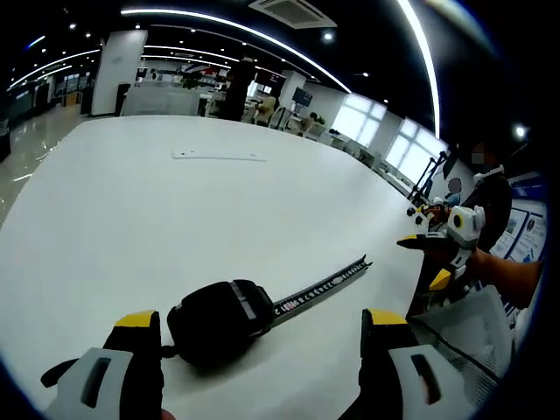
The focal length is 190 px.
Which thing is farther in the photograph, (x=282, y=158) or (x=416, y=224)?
(x=416, y=224)

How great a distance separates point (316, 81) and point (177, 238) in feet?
24.470

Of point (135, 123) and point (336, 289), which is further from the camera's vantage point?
point (135, 123)

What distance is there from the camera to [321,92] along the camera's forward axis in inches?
213.04

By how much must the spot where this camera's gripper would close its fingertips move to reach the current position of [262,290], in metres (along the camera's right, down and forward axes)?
(-0.009, -0.006, 0.020)

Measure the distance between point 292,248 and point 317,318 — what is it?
0.122 metres

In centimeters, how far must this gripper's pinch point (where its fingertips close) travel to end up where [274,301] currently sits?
10.4

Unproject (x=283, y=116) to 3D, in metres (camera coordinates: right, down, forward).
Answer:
(0.236, -1.850, 2.921)

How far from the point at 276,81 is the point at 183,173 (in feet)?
12.780

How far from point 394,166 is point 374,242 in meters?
5.441

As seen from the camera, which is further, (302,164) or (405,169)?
(405,169)

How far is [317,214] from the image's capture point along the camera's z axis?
418mm

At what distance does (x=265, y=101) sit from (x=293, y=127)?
1.094 metres

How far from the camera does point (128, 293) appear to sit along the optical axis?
0.478 feet

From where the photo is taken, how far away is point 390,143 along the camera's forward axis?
4.301 metres

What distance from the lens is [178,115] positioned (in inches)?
29.63

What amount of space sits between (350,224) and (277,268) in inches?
10.96

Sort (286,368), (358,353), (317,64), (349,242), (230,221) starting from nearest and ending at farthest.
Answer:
(286,368) < (358,353) < (230,221) < (349,242) < (317,64)

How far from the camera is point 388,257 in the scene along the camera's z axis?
392mm

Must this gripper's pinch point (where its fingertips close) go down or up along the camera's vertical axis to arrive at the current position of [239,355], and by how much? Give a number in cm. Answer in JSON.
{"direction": "down", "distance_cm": 7.4}

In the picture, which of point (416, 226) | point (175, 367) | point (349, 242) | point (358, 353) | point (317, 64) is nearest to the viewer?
point (175, 367)

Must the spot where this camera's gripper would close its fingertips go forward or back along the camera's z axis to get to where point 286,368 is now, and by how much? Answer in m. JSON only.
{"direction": "forward", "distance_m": 0.032}

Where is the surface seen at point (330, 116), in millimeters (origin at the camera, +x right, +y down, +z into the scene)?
(2085, -3596, 5433)

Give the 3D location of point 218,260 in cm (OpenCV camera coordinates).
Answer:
(-6.6, 5.0, 23.1)

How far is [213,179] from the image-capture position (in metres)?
0.379

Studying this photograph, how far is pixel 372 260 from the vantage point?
356mm

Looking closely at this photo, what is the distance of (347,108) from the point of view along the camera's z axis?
503.5 centimetres
